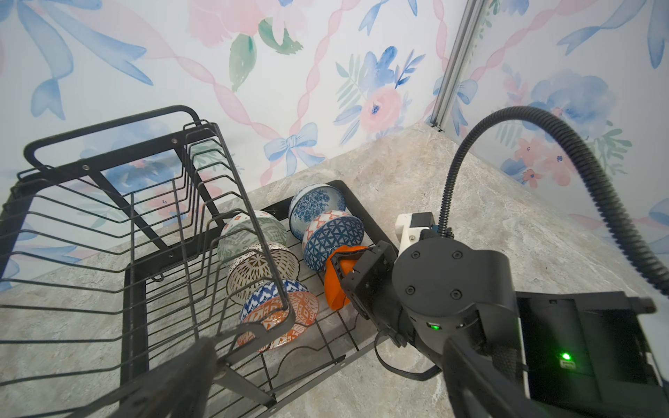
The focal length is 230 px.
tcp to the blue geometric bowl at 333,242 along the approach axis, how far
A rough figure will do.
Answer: Approximately 263 millimetres.
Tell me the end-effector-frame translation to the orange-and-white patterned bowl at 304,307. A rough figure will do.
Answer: 33 millimetres to the left; 177 millimetres down; 188 millimetres forward.
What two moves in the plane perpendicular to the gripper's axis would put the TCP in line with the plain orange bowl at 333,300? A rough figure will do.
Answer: 10 millimetres to the right; 176 millimetres down.
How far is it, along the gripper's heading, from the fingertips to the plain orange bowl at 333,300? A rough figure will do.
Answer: Approximately 198 millimetres.
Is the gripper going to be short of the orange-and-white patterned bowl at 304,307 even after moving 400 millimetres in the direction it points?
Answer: No.
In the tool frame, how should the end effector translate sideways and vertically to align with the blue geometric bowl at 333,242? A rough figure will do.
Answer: 10 millimetres to the right; 122 millimetres down.
